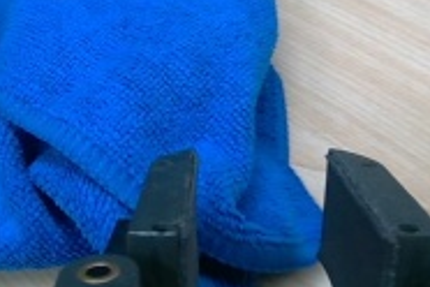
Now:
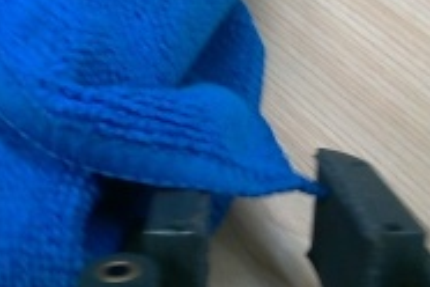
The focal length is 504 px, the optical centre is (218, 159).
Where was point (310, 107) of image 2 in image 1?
[305, 78]
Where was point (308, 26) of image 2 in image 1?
[299, 21]
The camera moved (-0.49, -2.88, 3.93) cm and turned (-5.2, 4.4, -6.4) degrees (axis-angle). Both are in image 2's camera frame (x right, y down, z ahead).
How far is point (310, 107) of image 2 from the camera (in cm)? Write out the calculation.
In image 1: (305, 78)
Lens distortion: small
Corrected for the turn = (305, 78) rotated by (5.2, -4.4, 6.4) degrees = (278, 40)
Disparity in y = 40 - 107 = -67 px
Pixels from centre = 40 - 159 = -119 px
Depth = (focal length * move down - pixels from centre * move ahead) / disparity = (504 * (-2.88) - (-119) * 3.93) / (-67) = (-1451.52 - (-467.67)) / (-67) = -983.85 / (-67) = 14.7 cm
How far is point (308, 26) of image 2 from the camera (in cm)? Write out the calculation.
In image 1: (299, 21)
Lens distortion: small
Corrected for the turn = (299, 21) rotated by (5.2, -4.4, 6.4) degrees = (279, -20)
Disparity in y = -20 - 26 = -46 px
Pixels from centre = -20 - 159 = -179 px
Depth = (focal length * move down - pixels from centre * move ahead) / disparity = (504 * (-2.88) - (-179) * 3.93) / (-46) = (-1451.52 - (-703.47)) / (-46) = -748.05 / (-46) = 16.3 cm
